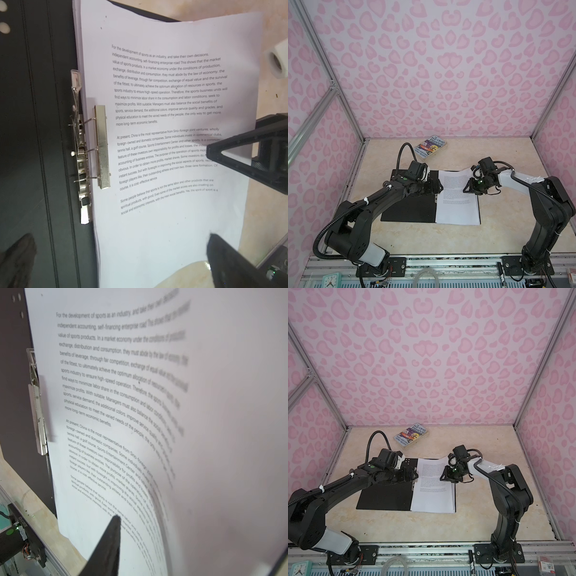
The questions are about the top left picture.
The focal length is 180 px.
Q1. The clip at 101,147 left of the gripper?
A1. Yes.

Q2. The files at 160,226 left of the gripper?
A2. No.

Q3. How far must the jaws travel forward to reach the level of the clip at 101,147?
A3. Roughly 7.6 cm ahead of the tips.

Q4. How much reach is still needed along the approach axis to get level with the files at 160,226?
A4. 9.7 cm.

